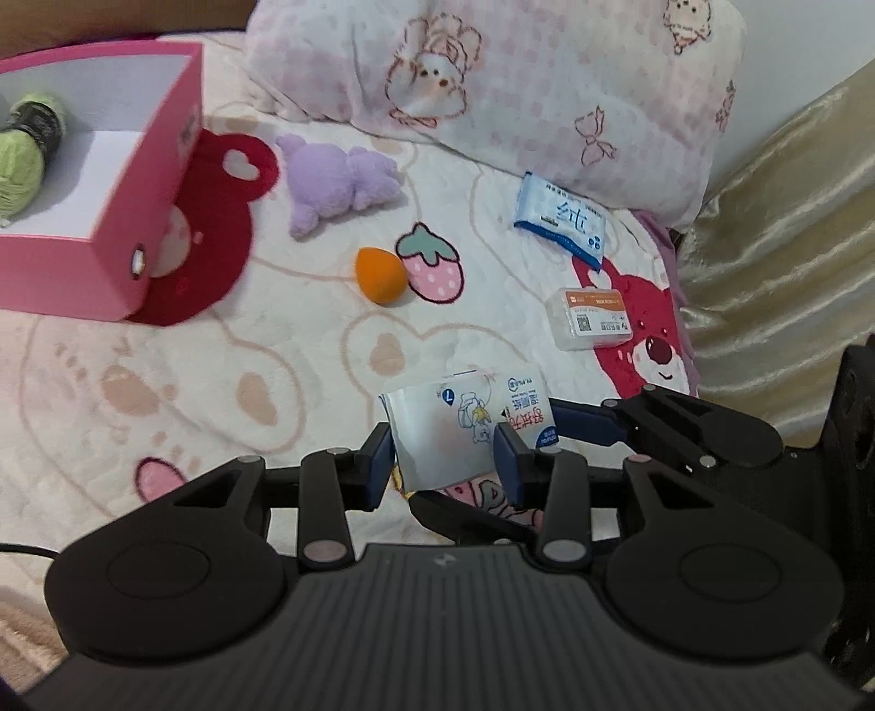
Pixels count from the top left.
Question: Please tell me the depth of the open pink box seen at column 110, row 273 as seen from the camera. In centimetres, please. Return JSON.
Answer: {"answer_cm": 17.5}

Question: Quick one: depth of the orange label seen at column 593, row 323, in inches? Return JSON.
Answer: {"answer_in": 15.3}

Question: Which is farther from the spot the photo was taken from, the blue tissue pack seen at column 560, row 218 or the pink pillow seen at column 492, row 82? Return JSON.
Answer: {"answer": "blue tissue pack"}

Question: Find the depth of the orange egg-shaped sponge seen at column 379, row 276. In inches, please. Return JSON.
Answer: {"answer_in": 12.4}

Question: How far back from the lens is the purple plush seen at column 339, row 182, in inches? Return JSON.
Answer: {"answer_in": 12.7}

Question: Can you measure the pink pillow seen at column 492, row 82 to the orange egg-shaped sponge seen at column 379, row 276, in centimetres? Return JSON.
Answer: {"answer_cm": 25.7}

